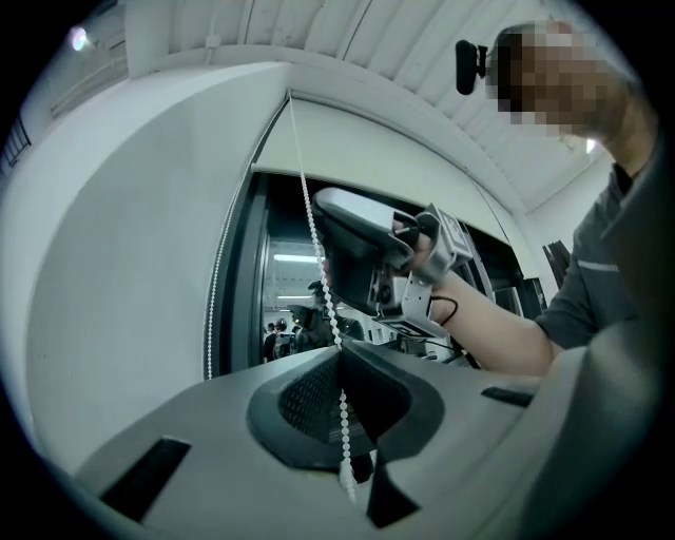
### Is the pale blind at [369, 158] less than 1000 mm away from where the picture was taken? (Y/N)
Y

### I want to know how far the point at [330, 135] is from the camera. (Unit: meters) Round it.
I'd estimate 0.54 m.

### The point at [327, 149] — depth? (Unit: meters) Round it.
0.48 m from the camera.

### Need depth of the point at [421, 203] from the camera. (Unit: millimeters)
About 516 mm from the camera.

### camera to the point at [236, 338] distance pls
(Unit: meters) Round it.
Roughly 0.24 m from the viewpoint.

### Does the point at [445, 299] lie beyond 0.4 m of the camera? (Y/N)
N

